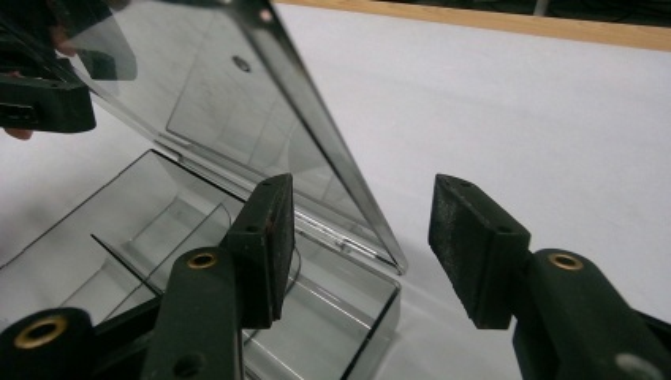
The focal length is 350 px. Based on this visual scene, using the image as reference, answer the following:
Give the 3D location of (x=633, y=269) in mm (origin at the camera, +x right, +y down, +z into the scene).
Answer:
(147, 39, 168)

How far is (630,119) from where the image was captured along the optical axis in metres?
0.227

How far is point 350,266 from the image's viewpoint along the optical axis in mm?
194

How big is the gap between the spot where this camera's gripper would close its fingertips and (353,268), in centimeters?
8.9

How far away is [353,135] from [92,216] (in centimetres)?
17.8

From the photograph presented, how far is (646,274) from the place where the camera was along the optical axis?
0.165 m

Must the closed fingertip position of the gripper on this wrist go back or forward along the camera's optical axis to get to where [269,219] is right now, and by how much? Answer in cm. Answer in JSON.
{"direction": "back", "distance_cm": 3.4}

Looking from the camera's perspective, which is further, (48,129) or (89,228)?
(89,228)

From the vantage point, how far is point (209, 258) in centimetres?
7.1

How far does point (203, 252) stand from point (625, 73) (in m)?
0.321

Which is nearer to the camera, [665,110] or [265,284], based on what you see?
[265,284]

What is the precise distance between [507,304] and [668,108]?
25.2cm

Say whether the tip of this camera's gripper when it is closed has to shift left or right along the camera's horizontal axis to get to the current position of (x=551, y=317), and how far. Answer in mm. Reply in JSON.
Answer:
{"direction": "right", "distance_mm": 27}

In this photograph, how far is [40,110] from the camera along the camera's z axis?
0.148 metres

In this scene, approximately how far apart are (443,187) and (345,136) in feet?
0.564

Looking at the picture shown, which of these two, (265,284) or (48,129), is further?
(48,129)

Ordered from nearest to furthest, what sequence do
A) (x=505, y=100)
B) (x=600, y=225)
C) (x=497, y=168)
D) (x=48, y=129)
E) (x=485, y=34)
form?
(x=48, y=129) → (x=600, y=225) → (x=497, y=168) → (x=505, y=100) → (x=485, y=34)

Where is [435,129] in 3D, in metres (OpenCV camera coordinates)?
(0.074, -0.044, 0.251)

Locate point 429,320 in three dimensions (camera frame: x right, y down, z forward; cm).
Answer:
(4.6, 6.4, 16.8)

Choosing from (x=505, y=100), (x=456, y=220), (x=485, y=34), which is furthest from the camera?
(x=485, y=34)

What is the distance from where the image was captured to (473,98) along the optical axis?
26.5cm

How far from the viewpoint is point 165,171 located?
0.755ft

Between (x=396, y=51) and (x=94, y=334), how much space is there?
32.4 cm

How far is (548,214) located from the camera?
0.636 feet

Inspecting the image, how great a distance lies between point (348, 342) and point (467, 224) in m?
0.112

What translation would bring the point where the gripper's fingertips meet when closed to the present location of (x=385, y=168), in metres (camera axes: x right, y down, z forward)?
(0.026, -0.021, 0.123)

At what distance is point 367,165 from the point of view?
0.241m
